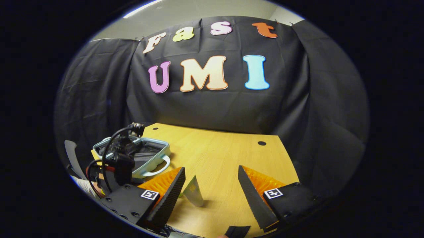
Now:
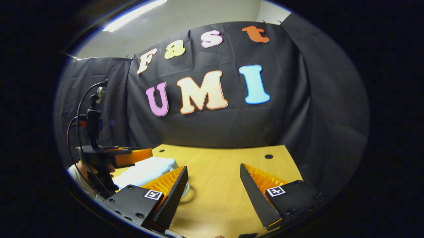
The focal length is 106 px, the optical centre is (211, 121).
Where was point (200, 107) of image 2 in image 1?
[200, 87]
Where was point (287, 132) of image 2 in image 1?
[282, 122]
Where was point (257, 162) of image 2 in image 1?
[249, 146]
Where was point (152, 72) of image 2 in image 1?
[158, 52]
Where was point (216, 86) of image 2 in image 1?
[218, 69]
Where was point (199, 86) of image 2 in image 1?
[202, 68]
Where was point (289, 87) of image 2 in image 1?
[289, 80]
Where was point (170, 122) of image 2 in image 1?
[167, 100]
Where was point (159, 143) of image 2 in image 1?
[153, 121]
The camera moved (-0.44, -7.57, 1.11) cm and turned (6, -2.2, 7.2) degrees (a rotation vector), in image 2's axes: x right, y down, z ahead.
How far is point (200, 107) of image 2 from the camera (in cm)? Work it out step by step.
In image 1: (200, 87)
Lens distortion: too large to triangulate
Estimated depth ≈ 75.0 cm
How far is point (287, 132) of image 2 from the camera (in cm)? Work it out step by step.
In image 1: (282, 122)
Lens distortion: too large to triangulate
Estimated depth ≈ 65.9 cm
